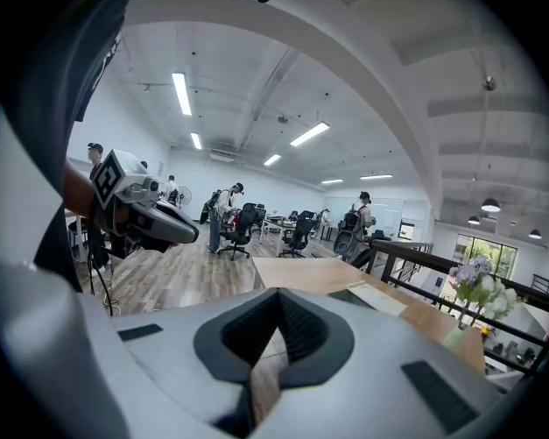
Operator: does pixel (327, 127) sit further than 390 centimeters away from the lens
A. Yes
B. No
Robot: B
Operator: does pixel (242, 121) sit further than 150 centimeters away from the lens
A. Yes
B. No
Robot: A
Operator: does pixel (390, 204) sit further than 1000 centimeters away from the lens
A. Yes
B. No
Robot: B
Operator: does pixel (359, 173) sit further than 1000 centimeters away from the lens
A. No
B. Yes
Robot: A
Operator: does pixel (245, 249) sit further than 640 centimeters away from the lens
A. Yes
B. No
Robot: B
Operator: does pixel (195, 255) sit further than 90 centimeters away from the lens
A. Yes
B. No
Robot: A
